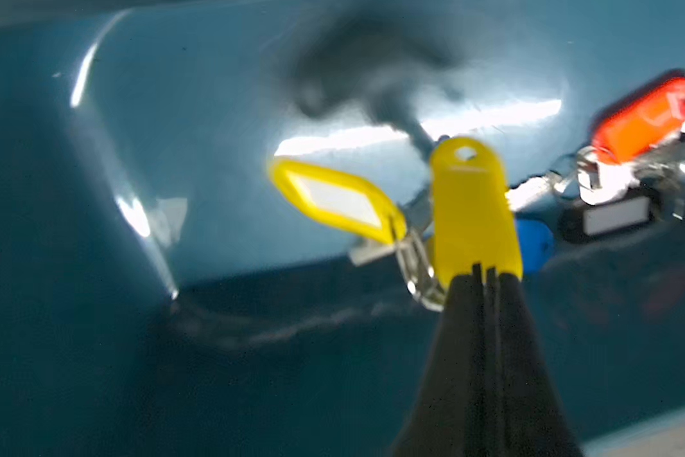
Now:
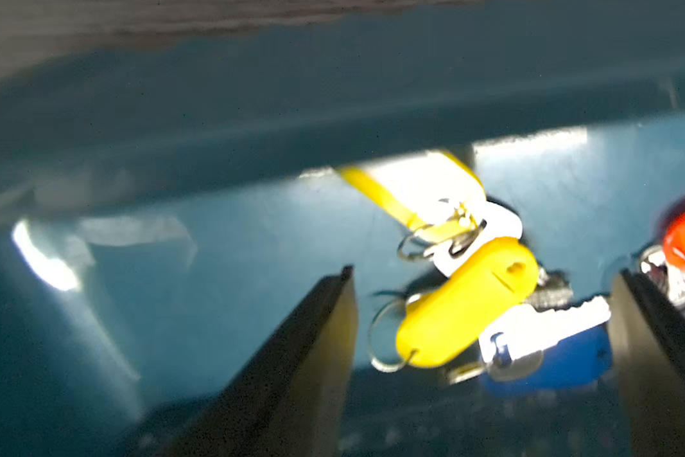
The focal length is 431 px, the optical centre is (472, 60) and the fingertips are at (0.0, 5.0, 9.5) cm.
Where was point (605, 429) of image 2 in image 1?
[554, 308]
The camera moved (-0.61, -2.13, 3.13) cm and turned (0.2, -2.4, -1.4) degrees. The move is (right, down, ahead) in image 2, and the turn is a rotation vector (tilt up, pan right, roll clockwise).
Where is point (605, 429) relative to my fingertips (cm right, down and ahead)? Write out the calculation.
Match in image 1: (554, 308)
Lens distortion: small
With the camera's turn undone = (554, 308) rotated by (-0.2, 2.4, 1.4) degrees = (567, 314)
Shift in y = 314 − 429 = -115 px
Pixels from centre = 314 − 60 = 254 px
Depth = (focal length × move down − pixels from centre × move ahead) / shift = (431 × (-2.13) − 254 × 3.13) / (-115) = (-918.03 − 795.02) / (-115) = -1713.05 / (-115) = 14.9 cm
Right of the camera ≈ 4.6 cm
Down from the camera ≈ 12.0 cm
From the fingertips = (right, down, depth) − fingertips = (4.6, 12.0, 14.9) − (0.0, 5.0, 9.5) = (4.6, 7.0, 5.4) cm
If I closed now, would that point be between the fingertips? no
